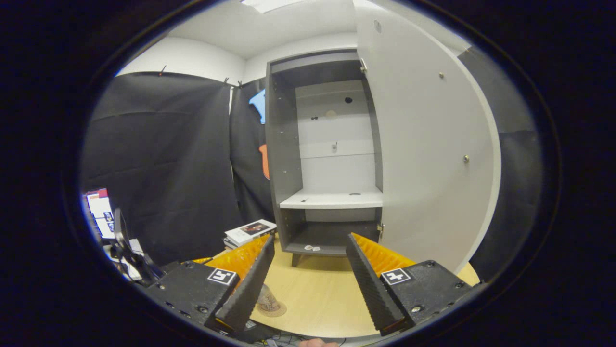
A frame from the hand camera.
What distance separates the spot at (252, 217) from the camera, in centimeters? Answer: The camera sees the spot at (252, 217) at a depth of 103.2 centimeters.
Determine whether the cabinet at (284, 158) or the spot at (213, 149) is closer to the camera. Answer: Depth-wise, of the cabinet at (284, 158) and the spot at (213, 149), the nearer is the cabinet at (284, 158).
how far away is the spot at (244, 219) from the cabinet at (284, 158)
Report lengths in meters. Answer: The direct distance between the cabinet at (284, 158) and the spot at (244, 219) works out to 0.778 meters.
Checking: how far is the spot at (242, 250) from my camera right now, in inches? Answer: Looking through the camera, the spot at (242, 250) is about 4.2 inches away.
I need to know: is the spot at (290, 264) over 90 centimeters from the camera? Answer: no
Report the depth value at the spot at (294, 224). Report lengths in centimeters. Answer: From the lens, the spot at (294, 224) is about 62.3 centimeters away.
